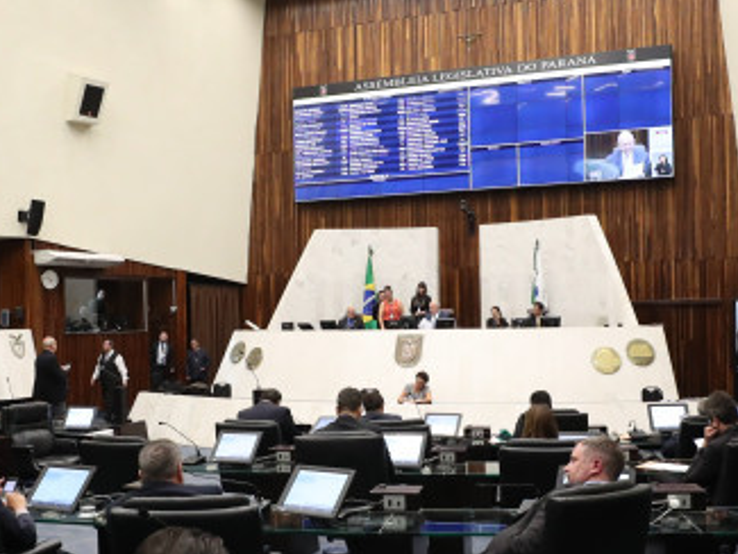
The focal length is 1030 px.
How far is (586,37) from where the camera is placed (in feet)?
59.8

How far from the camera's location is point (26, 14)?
14716 millimetres

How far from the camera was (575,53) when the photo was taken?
60.0ft

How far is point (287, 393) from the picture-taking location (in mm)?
14026

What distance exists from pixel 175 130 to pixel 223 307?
3613mm

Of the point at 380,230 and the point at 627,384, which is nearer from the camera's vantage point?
the point at 627,384

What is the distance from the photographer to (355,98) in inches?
756

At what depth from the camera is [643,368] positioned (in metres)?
12.9

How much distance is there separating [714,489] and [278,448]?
2821 mm

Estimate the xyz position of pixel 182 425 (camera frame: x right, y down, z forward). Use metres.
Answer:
(-2.21, 1.78, 12.16)

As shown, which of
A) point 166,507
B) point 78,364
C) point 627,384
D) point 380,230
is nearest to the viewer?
point 166,507

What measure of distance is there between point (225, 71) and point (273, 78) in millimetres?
1273

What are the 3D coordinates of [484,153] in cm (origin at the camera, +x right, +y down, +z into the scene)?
(205, -217, 1829)

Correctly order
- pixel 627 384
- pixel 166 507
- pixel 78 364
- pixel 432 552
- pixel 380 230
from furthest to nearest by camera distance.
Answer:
pixel 380 230 > pixel 78 364 > pixel 627 384 > pixel 432 552 > pixel 166 507

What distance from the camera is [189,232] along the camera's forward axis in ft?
58.8

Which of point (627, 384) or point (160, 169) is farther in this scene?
point (160, 169)

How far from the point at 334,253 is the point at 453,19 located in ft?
15.9

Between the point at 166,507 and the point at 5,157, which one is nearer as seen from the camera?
the point at 166,507

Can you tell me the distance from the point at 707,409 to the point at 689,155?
41.8ft

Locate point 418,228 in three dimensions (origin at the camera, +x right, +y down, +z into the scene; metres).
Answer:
(0.90, -0.87, 18.60)

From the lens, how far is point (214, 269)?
18.7 meters

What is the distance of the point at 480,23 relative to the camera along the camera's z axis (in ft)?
61.4

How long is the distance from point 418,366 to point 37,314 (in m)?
5.63
